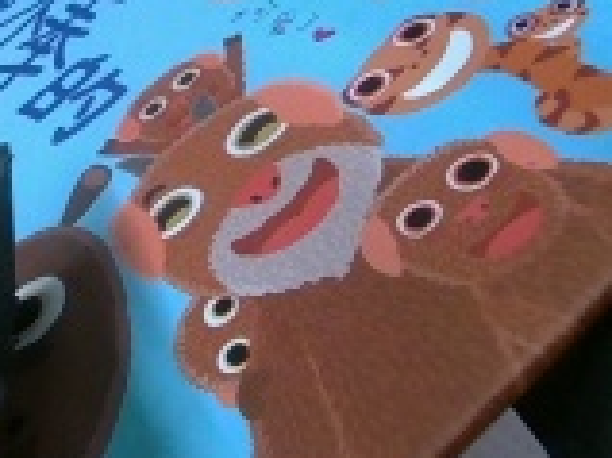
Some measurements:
**What depth does the camera see the spot at (286, 128) at (centimeters)?**
The estimated depth of the spot at (286, 128) from the camera is 9.3 cm.

**is the spot at (602, 163) nearer to camera compared to the spot at (240, 132)
Answer yes or no.**
yes

**Is the spot at (471, 144) in excess of 6 cm from the lens? Answer yes or no.**
yes

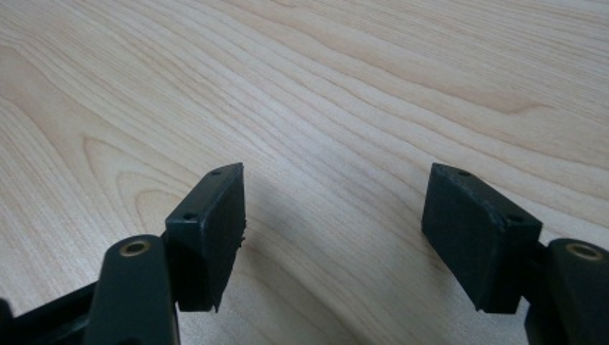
**What depth does the camera see the spot at (177, 219) at (centimeters)?**
The estimated depth of the spot at (177, 219) from the camera is 6.6 cm.

**is the spot at (407, 268) nearer to camera compared to the spot at (187, 222)
Answer yes or no.**
no

**Is the spot at (262, 135) in excess of 7 cm from the lens? Answer yes or no.**
yes

